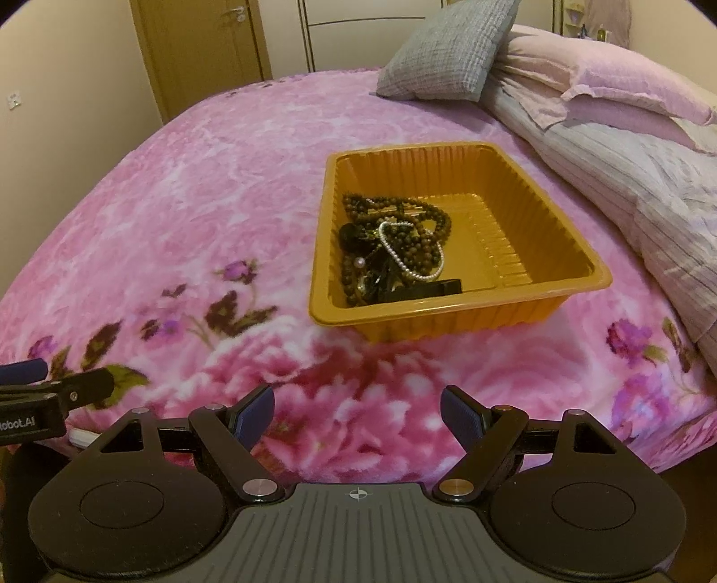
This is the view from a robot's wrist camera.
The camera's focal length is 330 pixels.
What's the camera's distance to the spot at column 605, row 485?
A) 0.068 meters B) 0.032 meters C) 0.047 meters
C)

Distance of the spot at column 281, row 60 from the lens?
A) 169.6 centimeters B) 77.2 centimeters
A)

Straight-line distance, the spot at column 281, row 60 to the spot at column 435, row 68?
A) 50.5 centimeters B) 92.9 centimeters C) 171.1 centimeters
C)

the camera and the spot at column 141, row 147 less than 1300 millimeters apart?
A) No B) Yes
B)

